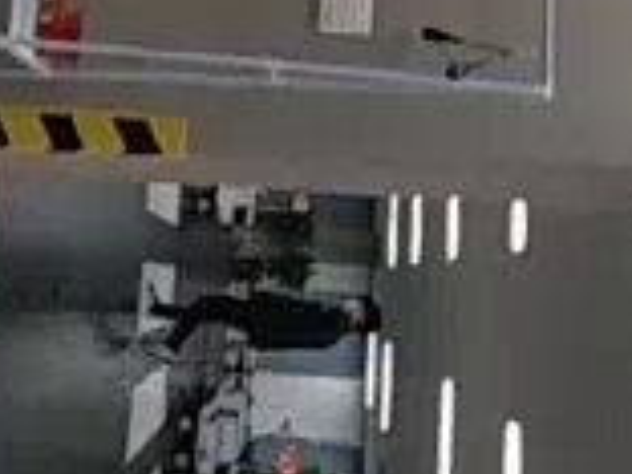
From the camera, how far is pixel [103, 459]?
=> 5.607 m
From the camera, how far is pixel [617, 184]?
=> 2.355 m
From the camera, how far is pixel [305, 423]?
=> 14.091 m
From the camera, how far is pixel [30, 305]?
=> 3.709 m
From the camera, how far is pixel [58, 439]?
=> 4.372 m
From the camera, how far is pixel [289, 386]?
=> 14.146 m
